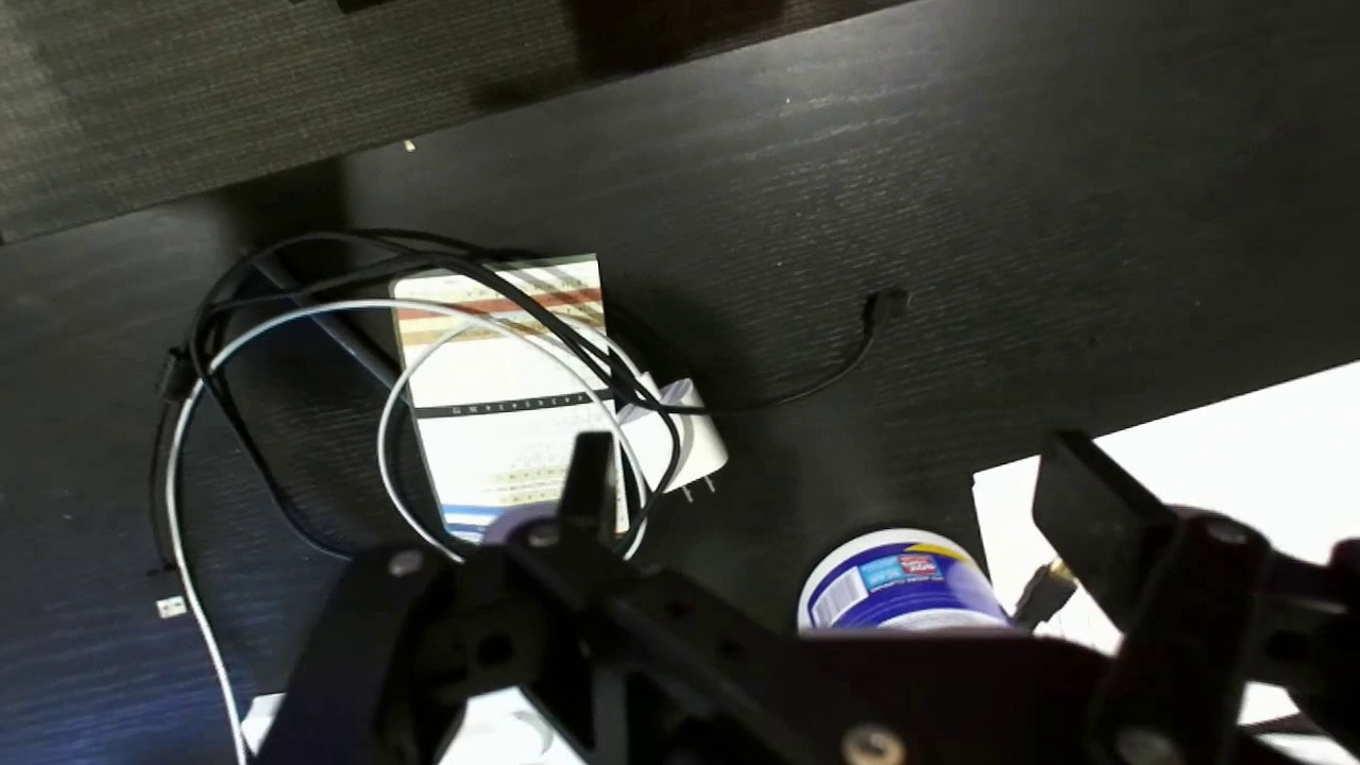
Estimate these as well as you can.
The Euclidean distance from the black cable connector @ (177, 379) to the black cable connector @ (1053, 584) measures 47 cm.
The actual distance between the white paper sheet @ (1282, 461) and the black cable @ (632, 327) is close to 35 cm.
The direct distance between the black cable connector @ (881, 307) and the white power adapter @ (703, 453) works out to 11 cm.
